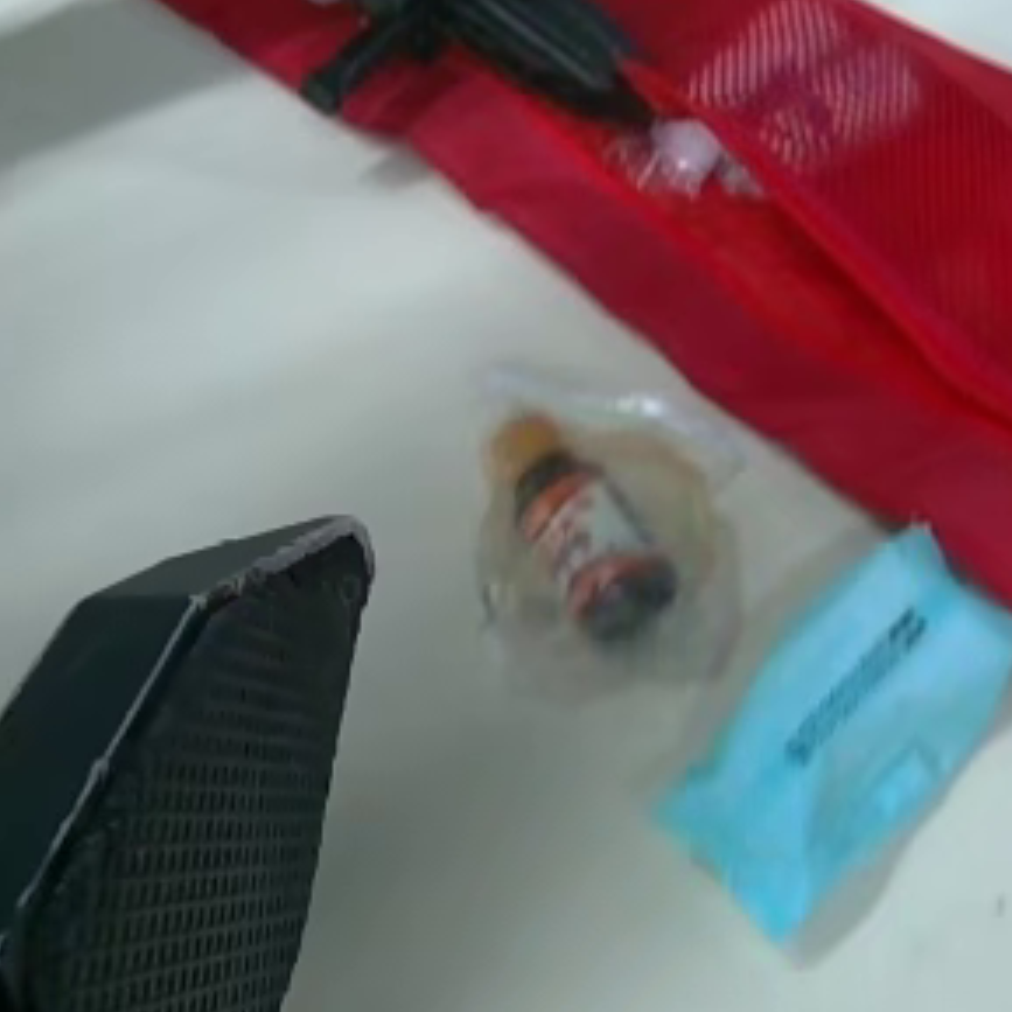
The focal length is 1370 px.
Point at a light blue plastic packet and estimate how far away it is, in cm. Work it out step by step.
Position in the image: (863, 716)
Edges: (715, 874), (975, 595)
Apparent span = √((975 − 715)² + (874 − 595)²) = 381 px
Physical span ≈ 8.9 cm
Depth = focal length × physical span / apparent span = 1370 × 8.9 / 381 = 32.0 cm
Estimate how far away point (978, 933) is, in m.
0.292
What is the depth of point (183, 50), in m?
0.455
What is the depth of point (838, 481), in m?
0.366
